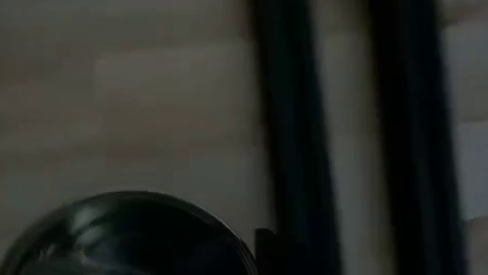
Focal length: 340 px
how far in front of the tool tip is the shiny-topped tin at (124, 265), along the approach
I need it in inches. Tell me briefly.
Around 0.8in to go.
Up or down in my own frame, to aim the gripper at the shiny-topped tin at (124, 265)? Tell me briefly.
Shift down.
